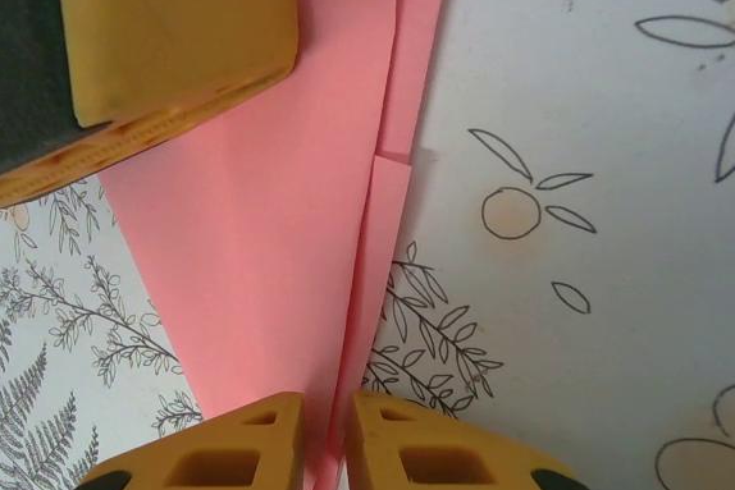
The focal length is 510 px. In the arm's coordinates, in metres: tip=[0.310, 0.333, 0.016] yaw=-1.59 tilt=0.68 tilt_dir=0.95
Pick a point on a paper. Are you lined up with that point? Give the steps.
Paper: at (560, 312)
Spot straight below the gripper: (329, 415)
Error right in the image ≈ 0.039 m
Error up in the image ≈ 0.024 m
Image right, in the arm's axes = (cos(yaw), sin(yaw)) = (cos(-1.59), sin(-1.59)) = (-0.019, -1.000)
Image up, in the arm's axes = (-sin(yaw), cos(yaw)) = (1.000, -0.019)
Move = error right × image right + error up × image up = 0.039 × (-0.019, -1.000) + 0.024 × (1.000, -0.019) = (0.023, -0.039) m
New position = tip + move = (0.310, 0.333) + (0.023, -0.039) = (0.333, 0.294) m
Length of the move = √(0.023² + (-0.039)²) = 0.045 m
Lined up (within 0.02 m)? 0.045 ≥ 0.02, so no
